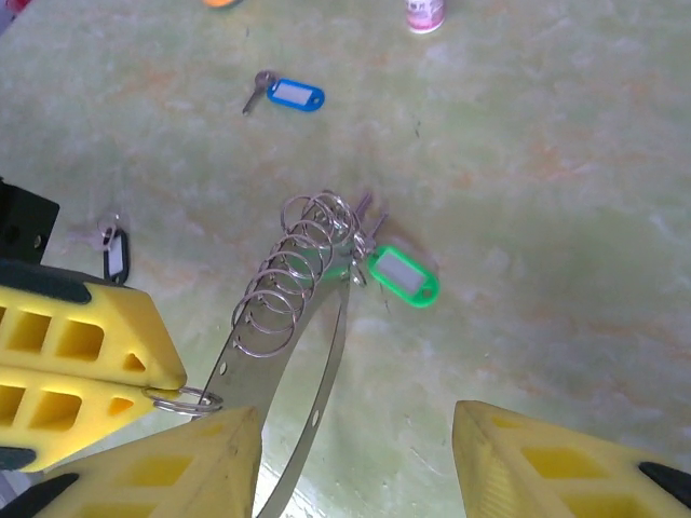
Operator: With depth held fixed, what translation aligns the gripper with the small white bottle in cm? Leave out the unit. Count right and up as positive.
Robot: [+5.4, +10.4]
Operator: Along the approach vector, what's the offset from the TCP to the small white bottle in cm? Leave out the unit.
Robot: 27.8
